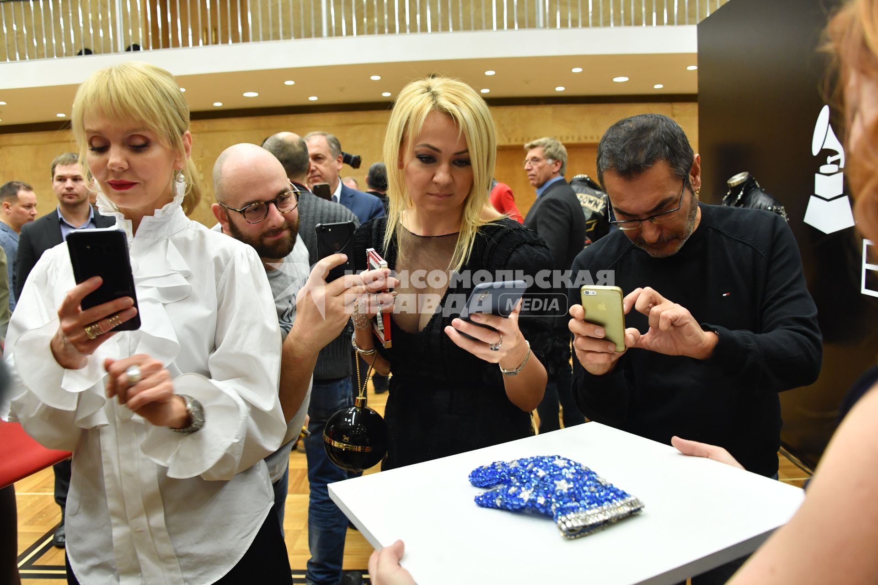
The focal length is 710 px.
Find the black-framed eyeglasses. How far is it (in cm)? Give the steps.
Pixel: (263, 206)
Endpoints: (226, 208), (297, 197)
Size in the image = √((297 - 226)² + (208 - 197)²) = 72 px
Actual size ≈ 14.4 cm
Depth = focal length · actual size / size in the image = 710 · 14.4 / 72 = 142.0 cm
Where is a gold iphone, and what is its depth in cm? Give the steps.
Pixel: (606, 311)
Endpoints: (592, 286), (624, 350)
Size in the image = √((624 - 592)² + (350 - 286)²) = 72 px
Actual size ≈ 11.5 cm
Depth = focal length · actual size / size in the image = 710 · 11.5 / 72 = 113.4 cm
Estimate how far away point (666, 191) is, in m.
1.271
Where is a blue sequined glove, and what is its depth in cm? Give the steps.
Pixel: (554, 492)
Endpoints: (470, 475), (638, 511)
Size in the image = √((638 - 470)² + (511 - 475)²) = 172 px
Actual size ≈ 22.3 cm
Depth = focal length · actual size / size in the image = 710 · 22.3 / 172 = 92.1 cm
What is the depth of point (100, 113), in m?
0.967
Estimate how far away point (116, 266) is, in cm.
88.8
